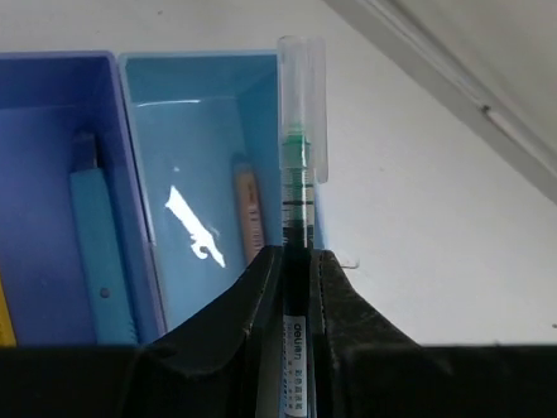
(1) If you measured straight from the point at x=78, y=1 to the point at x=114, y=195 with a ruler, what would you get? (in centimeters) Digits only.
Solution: 11
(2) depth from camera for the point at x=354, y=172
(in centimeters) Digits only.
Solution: 31
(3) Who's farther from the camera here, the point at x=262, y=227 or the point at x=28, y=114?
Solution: point at x=262, y=227
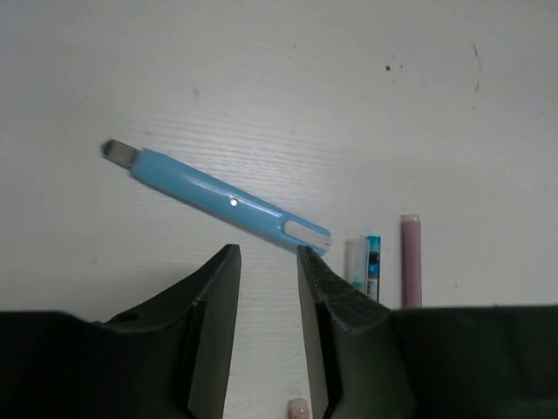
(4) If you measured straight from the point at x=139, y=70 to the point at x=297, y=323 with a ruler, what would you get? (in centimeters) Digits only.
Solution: 18
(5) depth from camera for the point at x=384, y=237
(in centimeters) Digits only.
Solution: 25
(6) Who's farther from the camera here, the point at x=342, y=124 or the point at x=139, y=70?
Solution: point at x=342, y=124
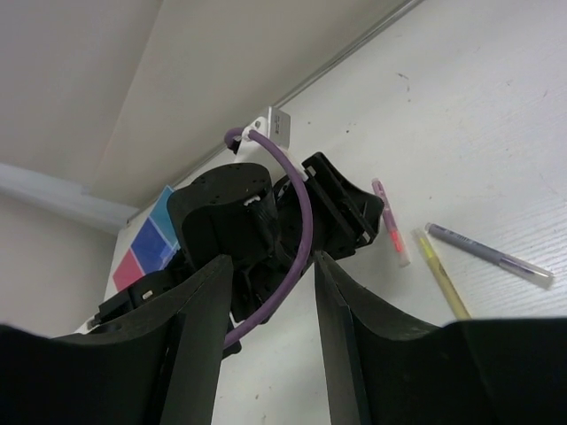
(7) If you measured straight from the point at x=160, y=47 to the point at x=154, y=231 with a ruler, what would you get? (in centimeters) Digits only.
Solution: 35
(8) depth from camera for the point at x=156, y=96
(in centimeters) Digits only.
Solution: 70
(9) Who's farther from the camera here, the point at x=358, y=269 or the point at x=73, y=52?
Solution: point at x=73, y=52
